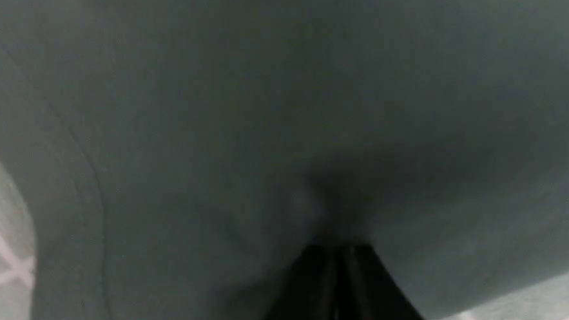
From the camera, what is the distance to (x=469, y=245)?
5.07 inches

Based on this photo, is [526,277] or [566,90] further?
[526,277]

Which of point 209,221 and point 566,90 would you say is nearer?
point 566,90

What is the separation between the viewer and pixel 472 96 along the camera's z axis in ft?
0.37

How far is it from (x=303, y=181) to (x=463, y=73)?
40mm

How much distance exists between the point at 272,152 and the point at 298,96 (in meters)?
0.01

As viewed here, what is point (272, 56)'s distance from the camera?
0.11m

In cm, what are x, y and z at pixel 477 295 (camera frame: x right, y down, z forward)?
(4.6, 3.2, 13.6)

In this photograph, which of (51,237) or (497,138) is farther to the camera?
(51,237)

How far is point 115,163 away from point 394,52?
6.4 cm

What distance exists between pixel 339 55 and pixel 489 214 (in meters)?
0.05

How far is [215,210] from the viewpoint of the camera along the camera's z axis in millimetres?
131

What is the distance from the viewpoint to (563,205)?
12.3cm

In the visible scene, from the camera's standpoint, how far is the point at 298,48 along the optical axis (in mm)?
113

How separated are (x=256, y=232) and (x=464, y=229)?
0.05 metres

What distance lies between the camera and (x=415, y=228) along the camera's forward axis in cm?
12.7

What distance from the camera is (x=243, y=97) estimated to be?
0.12 metres

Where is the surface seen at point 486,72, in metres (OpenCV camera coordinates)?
(0.039, -0.017, 0.111)

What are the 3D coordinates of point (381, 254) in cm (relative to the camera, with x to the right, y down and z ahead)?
(2.2, 2.1, 13.1)

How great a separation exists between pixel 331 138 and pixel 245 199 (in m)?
0.02

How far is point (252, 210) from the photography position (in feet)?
0.42
